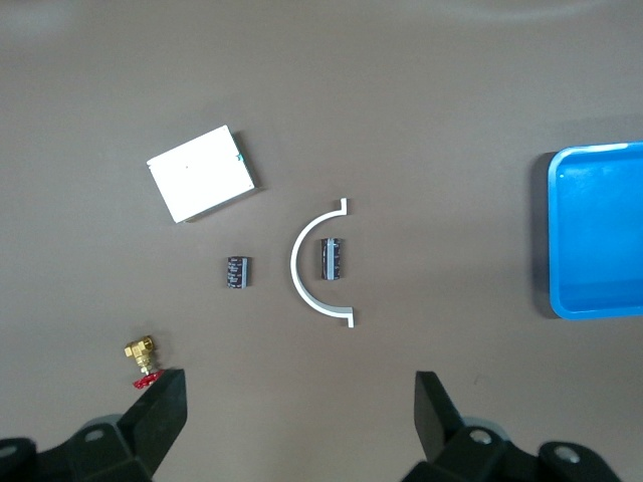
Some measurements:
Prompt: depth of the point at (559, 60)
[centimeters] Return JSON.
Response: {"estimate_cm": 58.4}

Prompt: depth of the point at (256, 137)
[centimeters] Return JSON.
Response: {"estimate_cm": 59.7}

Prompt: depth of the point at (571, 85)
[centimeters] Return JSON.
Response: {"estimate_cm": 58.9}

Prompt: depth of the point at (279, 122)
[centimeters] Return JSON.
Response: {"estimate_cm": 59.5}

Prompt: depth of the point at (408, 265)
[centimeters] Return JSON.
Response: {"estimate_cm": 61.8}

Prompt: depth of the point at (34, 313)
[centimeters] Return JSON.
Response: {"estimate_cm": 62.6}

